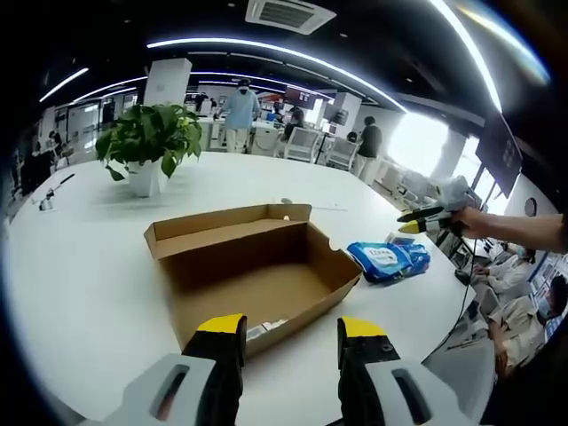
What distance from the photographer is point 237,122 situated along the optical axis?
7.422ft

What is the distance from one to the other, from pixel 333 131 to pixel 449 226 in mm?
3720

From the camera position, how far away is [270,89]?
4810 millimetres

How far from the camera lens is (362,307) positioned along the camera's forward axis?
34.2cm

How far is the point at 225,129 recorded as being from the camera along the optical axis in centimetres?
234.6

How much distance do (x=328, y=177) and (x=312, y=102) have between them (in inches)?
102.36

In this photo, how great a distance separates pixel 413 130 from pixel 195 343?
5477mm

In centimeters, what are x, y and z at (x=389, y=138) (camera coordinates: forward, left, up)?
(427.9, -270.9, 258.8)

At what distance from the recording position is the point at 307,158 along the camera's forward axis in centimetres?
276.3

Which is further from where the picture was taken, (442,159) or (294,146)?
(442,159)

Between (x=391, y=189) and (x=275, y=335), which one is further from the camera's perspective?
(x=391, y=189)

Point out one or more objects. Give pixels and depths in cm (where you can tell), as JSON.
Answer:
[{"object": "potted green plant", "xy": [153, 142], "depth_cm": 33.6}, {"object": "round white table", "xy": [81, 266]}, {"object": "open brown cardboard shoe box", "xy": [253, 271], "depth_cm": 35.1}]

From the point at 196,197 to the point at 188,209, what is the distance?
2.83 inches

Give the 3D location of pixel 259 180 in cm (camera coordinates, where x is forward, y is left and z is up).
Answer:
(72.8, 13.3, 20.4)

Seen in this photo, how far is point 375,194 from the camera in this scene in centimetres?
102.2

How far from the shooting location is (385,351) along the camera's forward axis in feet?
0.21

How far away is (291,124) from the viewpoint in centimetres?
243.7

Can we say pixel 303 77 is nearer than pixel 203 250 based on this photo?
No
